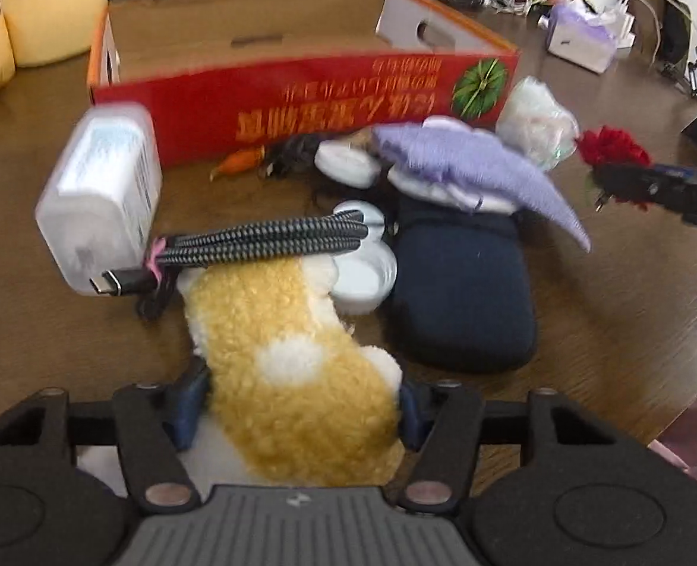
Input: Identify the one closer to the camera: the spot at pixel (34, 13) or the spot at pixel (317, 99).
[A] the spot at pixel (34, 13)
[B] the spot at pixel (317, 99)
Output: [B] the spot at pixel (317, 99)
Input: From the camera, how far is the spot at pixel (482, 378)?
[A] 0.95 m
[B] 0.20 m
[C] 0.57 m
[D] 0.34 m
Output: [B] 0.20 m
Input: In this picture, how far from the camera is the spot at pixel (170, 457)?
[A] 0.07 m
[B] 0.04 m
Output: [A] 0.07 m
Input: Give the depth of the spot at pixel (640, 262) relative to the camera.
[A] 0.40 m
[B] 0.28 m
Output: [B] 0.28 m
